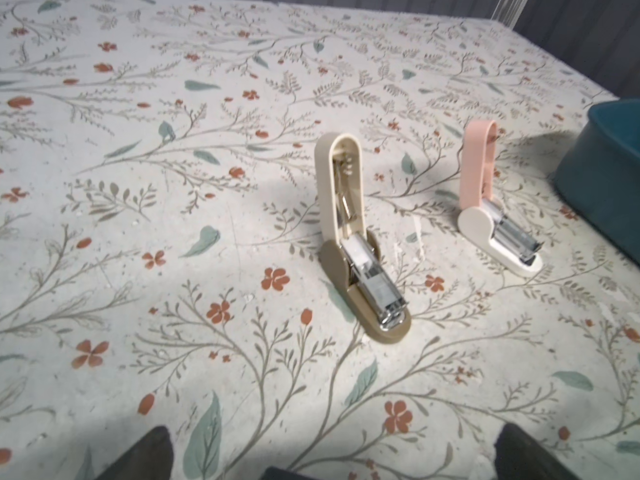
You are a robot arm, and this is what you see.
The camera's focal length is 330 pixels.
Relative to the pink stapler, is a leftward gripper move in the camera view a move toward or away from it? Answer: away from
A person stands in front of the camera, facing it. Which of their hands, left or right, is nearer to the pink stapler? Answer: left
